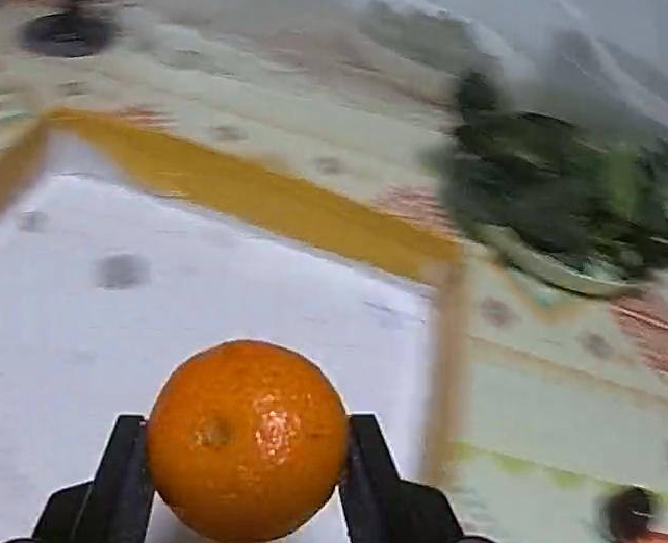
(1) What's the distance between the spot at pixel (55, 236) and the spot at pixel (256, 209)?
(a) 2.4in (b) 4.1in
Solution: (b)
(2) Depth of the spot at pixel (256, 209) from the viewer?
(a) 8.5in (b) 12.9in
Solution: (b)
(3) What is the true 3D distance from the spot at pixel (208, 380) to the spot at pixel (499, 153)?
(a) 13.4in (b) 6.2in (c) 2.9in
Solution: (a)
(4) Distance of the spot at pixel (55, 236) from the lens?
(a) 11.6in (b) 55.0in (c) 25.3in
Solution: (a)
